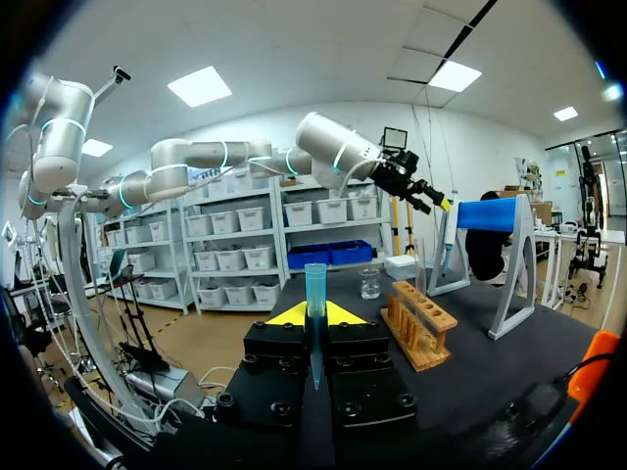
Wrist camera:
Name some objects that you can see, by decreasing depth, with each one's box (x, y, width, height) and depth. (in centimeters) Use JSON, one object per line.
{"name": "white storage bin", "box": [150, 279, 26, 21], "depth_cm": 216.4}
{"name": "white storage bin", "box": [194, 251, 24, 20], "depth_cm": 216.0}
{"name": "white storage bin", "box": [223, 283, 30, 23], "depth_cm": 212.0}
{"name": "white storage bin", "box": [211, 212, 28, 22], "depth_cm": 211.3}
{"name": "white storage bin", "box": [252, 281, 28, 25], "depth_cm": 211.1}
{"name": "white storage bin", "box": [284, 202, 29, 24], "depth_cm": 209.0}
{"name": "white box", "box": [236, 207, 29, 24], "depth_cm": 208.9}
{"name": "white storage bin", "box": [185, 214, 28, 23], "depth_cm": 208.9}
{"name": "white storage bin", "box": [217, 249, 28, 22], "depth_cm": 208.7}
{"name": "white storage bin", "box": [242, 246, 33, 24], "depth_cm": 207.0}
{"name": "white box", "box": [350, 195, 27, 25], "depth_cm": 203.8}
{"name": "blue plastic bin", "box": [329, 240, 43, 25], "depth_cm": 200.4}
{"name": "white storage bin", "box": [316, 199, 31, 25], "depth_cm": 197.9}
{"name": "glass beaker", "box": [360, 267, 20, 33], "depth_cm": 59.8}
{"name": "wooden test tube rack", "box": [380, 281, 78, 90], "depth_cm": 34.4}

